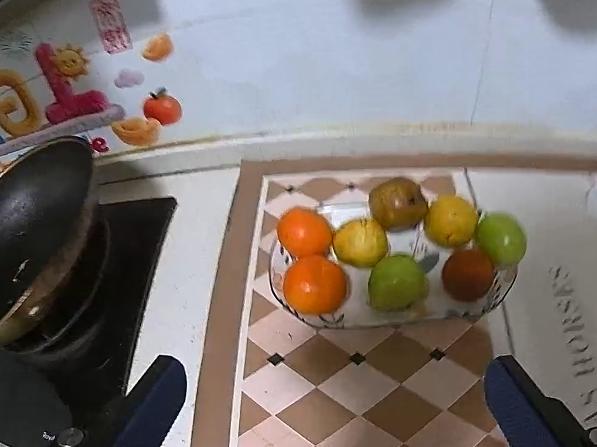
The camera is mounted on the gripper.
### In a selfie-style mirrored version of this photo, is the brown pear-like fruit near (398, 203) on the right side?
no

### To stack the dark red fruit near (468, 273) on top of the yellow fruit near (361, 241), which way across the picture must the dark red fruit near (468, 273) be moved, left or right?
left

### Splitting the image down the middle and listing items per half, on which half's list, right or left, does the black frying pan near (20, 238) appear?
left

